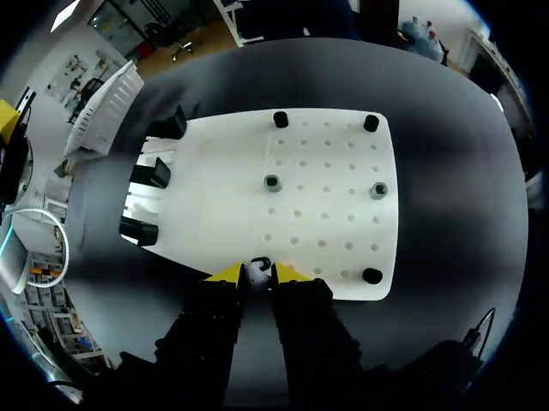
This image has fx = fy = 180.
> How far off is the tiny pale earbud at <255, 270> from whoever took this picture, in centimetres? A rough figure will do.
11 cm
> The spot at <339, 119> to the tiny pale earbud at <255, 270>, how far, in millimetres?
140 mm
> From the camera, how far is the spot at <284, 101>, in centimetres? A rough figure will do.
17 cm
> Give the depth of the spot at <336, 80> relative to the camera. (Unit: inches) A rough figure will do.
6 in
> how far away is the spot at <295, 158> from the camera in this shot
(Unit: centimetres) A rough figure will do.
14 cm
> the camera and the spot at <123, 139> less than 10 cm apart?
No
